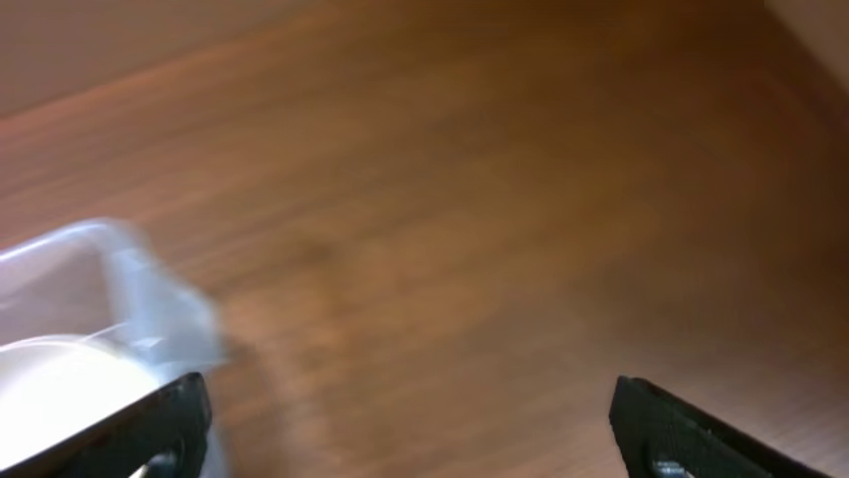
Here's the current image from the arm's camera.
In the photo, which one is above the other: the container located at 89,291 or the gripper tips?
the container located at 89,291
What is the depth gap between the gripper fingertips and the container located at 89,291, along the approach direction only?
around 19.2 centimeters
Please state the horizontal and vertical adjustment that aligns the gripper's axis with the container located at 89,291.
left 24.2 centimeters / down 9.3 centimeters
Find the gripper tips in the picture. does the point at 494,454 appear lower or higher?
lower
